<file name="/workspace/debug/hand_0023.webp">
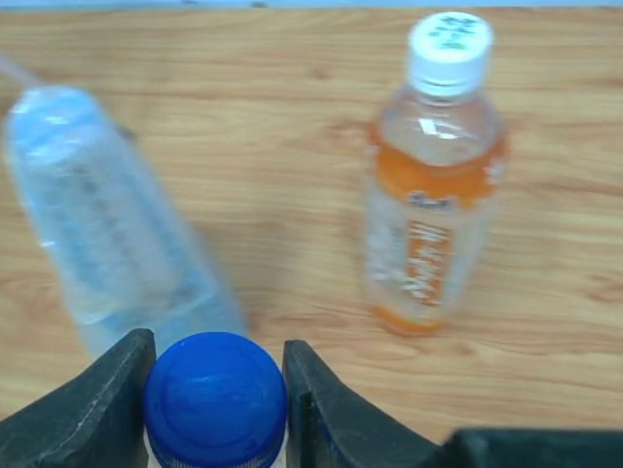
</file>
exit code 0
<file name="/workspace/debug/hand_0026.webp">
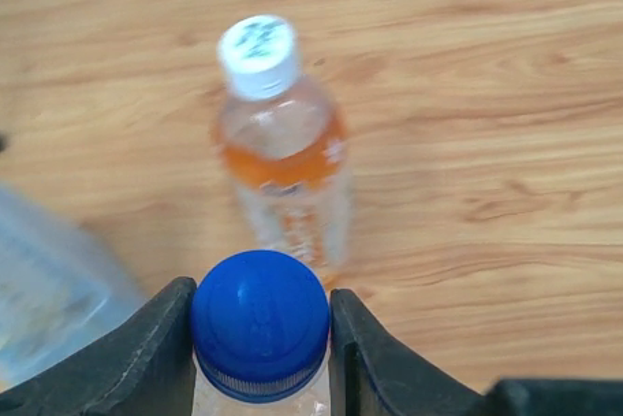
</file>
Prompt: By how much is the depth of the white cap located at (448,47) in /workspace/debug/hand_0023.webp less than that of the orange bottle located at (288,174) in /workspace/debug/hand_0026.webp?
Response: 5.2cm

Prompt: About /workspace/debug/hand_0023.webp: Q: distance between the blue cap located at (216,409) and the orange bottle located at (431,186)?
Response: roughly 18.0cm

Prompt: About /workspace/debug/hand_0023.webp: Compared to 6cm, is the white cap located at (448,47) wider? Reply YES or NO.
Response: NO

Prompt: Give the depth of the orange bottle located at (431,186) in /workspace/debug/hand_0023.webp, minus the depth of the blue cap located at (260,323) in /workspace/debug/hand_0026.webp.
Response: 13.9cm

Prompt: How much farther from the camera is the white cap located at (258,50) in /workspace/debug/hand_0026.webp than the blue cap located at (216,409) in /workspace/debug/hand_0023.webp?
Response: 11.8cm

